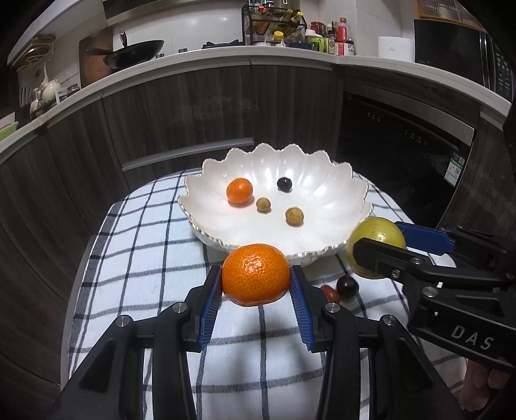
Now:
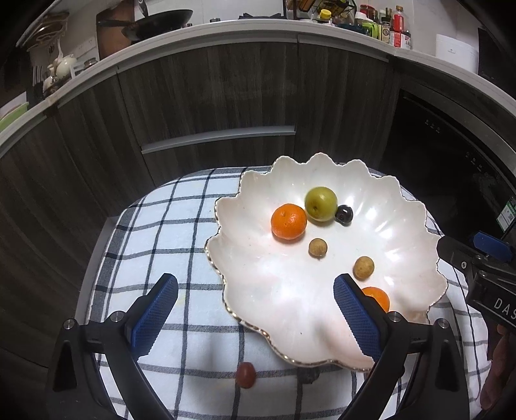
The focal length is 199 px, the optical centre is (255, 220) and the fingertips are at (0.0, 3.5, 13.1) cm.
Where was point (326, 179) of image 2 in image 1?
[269, 161]
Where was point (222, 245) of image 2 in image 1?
[190, 203]
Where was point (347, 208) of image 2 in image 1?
[286, 179]
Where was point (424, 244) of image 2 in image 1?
[351, 191]
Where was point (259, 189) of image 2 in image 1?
[217, 172]
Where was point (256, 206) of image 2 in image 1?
[216, 183]
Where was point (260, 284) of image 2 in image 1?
[221, 231]
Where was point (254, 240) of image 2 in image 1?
[215, 206]
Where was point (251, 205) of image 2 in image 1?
[212, 183]
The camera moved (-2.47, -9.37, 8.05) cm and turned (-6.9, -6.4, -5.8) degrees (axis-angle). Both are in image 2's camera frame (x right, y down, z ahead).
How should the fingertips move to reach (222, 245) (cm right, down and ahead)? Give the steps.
In image 1: (190, 203)
Lens distortion: small
With the camera's turn undone = (190, 203) rotated by (6.9, 6.4, 5.8) degrees = (216, 174)
Disparity in y = 174 - 245 = -71 px
Pixels from centre = 174 - 220 = -46 px
Depth = (focal length * move down - pixels from centre * move ahead) / disparity = (199 * (-9.37) - (-46) * 8.05) / (-71) = (-1864.63 - (-370.3)) / (-71) = -1494.33 / (-71) = 21.0 cm
Right of the camera = (x - centre x) * depth / focal length = (222 - 255) * 21.0 / 199 = -3.5 cm
Down from the camera = (y - centre y) * depth / focal length = (245 - 220) * 21.0 / 199 = 2.6 cm
Offset = (right, down, depth) - fingertips = (-3.5, 2.6, 21.0) - (0.0, 3.5, 13.1) = (-3.5, -0.9, 7.9) cm
Between the fingers? no
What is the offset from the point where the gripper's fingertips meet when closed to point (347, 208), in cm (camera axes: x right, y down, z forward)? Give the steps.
In image 1: (286, 179)
Lens distortion: small
With the camera's turn undone = (286, 179) rotated by (6.9, 6.4, 5.8) degrees = (316, 157)
Disparity in y = 157 - 208 = -51 px
Pixels from centre = 157 - 220 = -63 px
Depth = (focal length * move down - pixels from centre * move ahead) / disparity = (199 * (-9.37) - (-63) * 8.05) / (-51) = (-1864.63 - (-507.15)) / (-51) = -1357.48 / (-51) = 26.6 cm
Right of the camera ~ 13.4 cm
Down from the camera ~ -1.7 cm
Offset = (right, down, depth) - fingertips = (13.4, -1.7, 26.6) - (0.0, 3.5, 13.1) = (13.4, -5.2, 13.5) cm
Between the fingers? no
